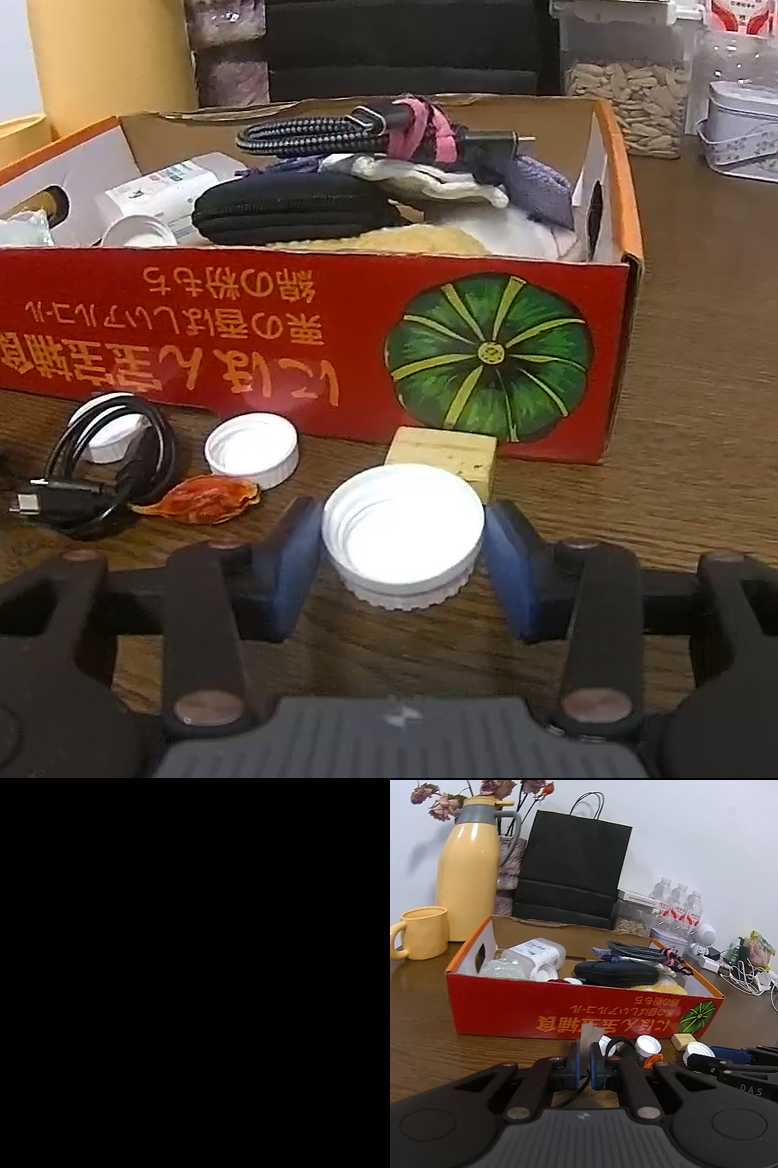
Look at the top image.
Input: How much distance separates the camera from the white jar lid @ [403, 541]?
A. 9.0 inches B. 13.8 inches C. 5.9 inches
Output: C. 5.9 inches
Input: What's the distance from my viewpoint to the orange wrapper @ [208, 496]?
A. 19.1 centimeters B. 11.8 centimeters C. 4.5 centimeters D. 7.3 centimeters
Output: A. 19.1 centimeters
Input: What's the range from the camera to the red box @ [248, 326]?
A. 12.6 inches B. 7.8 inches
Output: B. 7.8 inches
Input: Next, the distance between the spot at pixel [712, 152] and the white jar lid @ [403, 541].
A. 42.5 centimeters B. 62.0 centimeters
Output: A. 42.5 centimeters
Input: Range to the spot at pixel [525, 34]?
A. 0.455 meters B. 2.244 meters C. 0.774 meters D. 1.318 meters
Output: A. 0.455 meters
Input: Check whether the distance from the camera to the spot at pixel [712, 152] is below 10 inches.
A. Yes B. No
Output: B. No
